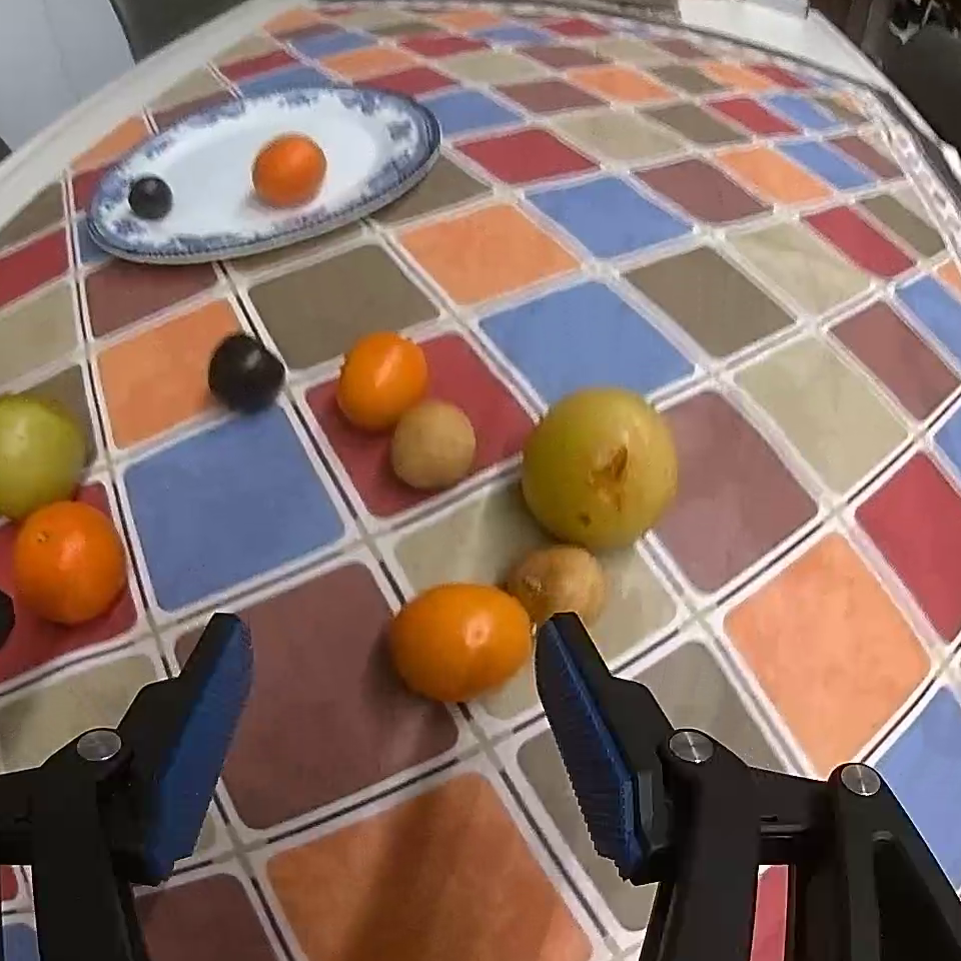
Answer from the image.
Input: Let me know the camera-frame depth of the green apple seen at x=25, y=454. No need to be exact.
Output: ~18 centimeters.
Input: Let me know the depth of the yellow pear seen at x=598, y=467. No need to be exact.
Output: ~16 centimeters.
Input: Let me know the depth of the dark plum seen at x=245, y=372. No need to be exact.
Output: ~21 centimeters.
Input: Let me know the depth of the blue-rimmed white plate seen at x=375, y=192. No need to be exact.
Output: ~29 centimeters.
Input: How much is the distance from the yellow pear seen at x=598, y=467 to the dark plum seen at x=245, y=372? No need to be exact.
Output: ~13 centimeters.
